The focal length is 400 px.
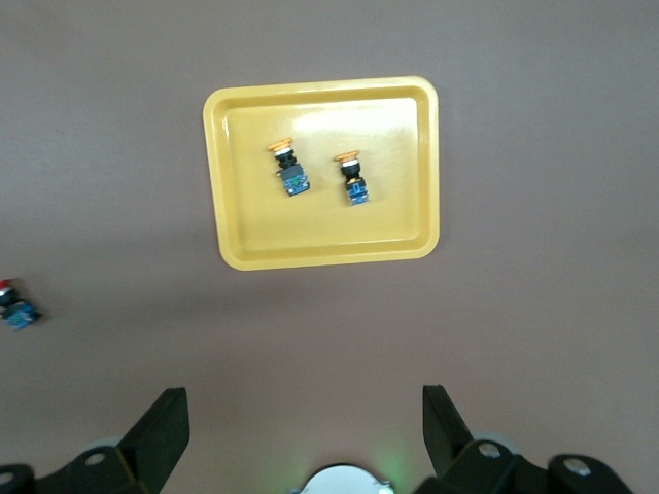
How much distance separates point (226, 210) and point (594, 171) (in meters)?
0.569

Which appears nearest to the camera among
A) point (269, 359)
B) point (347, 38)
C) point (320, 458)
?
point (347, 38)

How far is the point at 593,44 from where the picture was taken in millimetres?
572

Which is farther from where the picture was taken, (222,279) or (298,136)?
(222,279)

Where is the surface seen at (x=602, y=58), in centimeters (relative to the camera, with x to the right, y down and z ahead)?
(39.6, -27.8, 57.6)

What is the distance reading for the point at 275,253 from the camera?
0.623 metres

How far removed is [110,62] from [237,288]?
37.9cm

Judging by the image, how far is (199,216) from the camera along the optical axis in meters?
0.617

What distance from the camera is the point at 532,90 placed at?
58.5cm

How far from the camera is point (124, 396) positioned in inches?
26.85

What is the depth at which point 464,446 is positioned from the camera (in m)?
0.111

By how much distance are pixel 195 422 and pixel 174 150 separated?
0.463 metres

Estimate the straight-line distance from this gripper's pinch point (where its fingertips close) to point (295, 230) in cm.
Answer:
47.3

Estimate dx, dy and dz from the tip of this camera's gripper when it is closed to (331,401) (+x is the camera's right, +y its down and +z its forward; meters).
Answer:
(0.009, 0.206, 0.526)

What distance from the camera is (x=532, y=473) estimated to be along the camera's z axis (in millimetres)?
102

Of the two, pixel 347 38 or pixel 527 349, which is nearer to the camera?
pixel 347 38

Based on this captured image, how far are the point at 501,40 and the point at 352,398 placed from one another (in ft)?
2.002

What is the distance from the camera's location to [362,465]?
72.0 centimetres

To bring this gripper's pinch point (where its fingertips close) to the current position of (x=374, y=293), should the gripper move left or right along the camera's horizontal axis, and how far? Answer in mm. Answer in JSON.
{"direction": "right", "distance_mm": 80}

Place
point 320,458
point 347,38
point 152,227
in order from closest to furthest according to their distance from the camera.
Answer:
point 347,38 → point 152,227 → point 320,458

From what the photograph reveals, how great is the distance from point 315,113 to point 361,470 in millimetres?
622

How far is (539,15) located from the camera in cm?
56.3

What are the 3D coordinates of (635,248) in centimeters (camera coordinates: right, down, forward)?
(49.3, 0.0, 64.0)

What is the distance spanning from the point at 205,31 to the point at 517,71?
1.488 feet

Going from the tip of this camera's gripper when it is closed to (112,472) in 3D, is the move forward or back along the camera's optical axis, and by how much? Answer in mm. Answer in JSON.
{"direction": "back", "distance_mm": 66}

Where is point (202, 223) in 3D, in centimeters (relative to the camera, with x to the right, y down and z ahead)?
(-20.2, -3.9, 61.9)

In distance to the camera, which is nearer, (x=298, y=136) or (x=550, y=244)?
(x=298, y=136)
